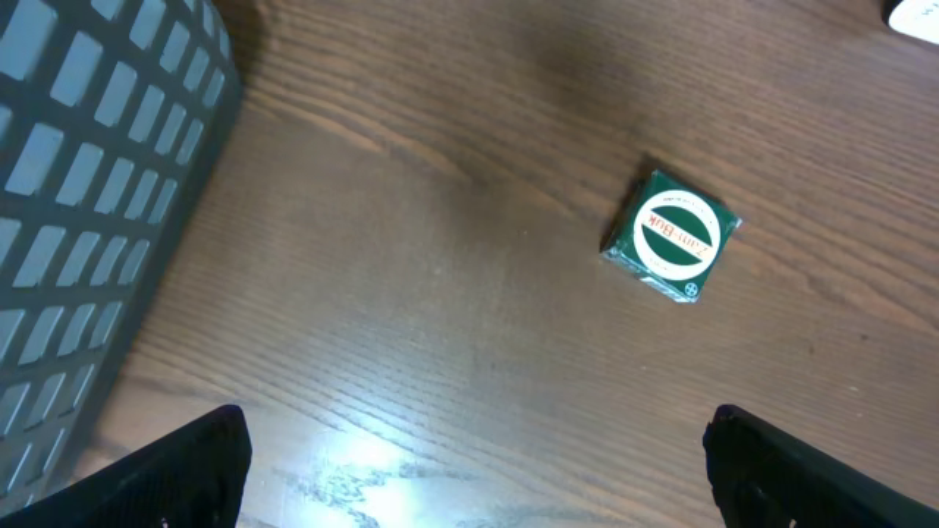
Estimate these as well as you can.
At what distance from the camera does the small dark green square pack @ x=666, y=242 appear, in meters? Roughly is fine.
0.30 m
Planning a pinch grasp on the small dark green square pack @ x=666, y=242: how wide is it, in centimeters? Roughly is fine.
6 cm
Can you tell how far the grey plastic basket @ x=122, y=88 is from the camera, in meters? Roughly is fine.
0.20 m
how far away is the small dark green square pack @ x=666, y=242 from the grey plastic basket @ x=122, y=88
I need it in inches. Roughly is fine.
12 in
